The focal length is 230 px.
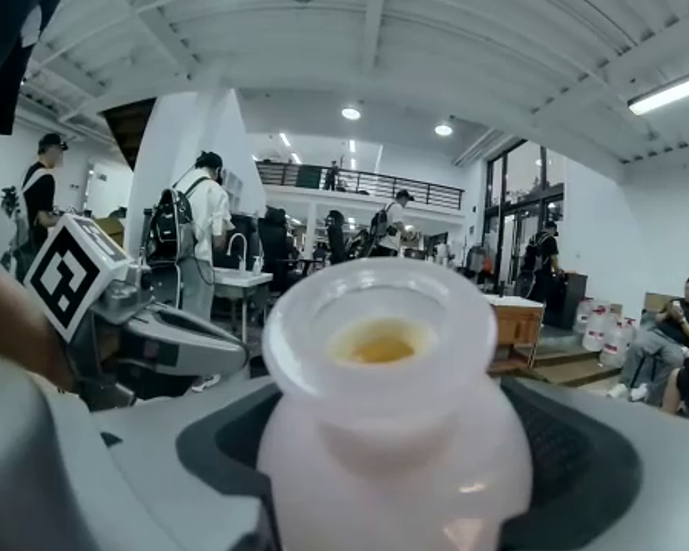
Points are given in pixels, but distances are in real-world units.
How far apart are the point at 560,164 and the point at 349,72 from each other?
466.1cm

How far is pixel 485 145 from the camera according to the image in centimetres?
558.4

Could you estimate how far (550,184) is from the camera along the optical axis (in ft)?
11.542

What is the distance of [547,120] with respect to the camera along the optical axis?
1528 millimetres

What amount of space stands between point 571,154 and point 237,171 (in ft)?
16.975

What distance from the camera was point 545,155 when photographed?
3587 millimetres

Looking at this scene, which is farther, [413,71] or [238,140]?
[238,140]

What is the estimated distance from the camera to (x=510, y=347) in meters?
2.005

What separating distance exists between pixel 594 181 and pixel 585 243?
1055 mm

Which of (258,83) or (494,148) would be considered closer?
(258,83)

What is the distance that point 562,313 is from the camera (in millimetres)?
2326

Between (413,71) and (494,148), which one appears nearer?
(413,71)

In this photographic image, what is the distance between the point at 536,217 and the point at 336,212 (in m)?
4.809

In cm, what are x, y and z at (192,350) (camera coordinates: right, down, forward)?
(-13.4, 6.4, 18.9)

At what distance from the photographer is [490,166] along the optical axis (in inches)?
241.76

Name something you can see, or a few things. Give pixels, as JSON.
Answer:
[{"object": "container", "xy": [393, 471]}]

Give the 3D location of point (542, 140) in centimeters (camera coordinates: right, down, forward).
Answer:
(213.0, -155.5, 173.4)

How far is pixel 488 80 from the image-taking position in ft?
4.825
